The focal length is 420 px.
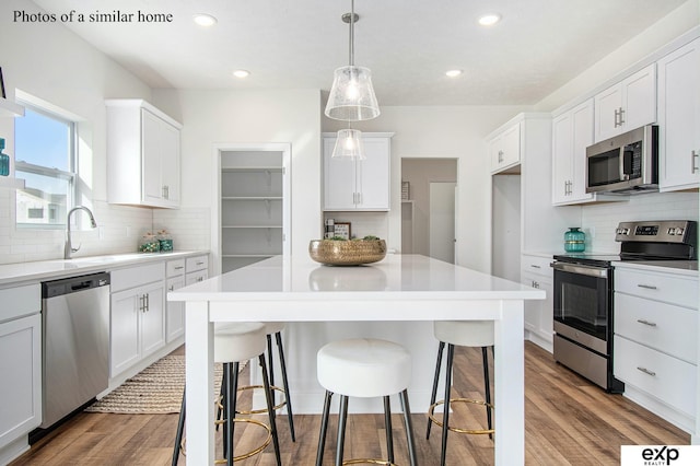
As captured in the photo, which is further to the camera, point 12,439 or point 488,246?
point 488,246

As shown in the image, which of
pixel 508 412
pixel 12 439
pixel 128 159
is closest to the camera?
pixel 508 412

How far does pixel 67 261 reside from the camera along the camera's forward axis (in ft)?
9.45

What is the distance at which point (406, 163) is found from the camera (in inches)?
307

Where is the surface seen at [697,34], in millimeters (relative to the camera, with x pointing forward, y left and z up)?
(2396, -1984, 1134)

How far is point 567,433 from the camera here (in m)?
2.28

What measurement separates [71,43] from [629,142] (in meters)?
4.26

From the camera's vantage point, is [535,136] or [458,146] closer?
[535,136]

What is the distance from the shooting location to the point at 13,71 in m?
2.72

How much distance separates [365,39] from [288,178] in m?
1.80

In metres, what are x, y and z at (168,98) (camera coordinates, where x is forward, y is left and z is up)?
(4.73, 2.04, 1.51)

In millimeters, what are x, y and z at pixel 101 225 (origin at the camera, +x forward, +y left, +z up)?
(3715, 2204, 63)

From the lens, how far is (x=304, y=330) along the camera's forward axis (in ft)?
7.91

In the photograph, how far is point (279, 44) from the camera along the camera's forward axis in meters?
3.56

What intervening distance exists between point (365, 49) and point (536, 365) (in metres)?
3.06

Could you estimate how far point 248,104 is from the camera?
4.73m

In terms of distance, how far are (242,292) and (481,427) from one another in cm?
178

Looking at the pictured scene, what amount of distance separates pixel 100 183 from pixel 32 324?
6.49 ft

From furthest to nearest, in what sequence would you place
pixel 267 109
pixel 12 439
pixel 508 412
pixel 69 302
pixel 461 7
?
pixel 267 109
pixel 461 7
pixel 69 302
pixel 12 439
pixel 508 412

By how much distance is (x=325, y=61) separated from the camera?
3924 mm

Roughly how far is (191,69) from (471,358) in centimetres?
382

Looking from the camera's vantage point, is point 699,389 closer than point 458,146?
Yes

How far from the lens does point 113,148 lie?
383 cm
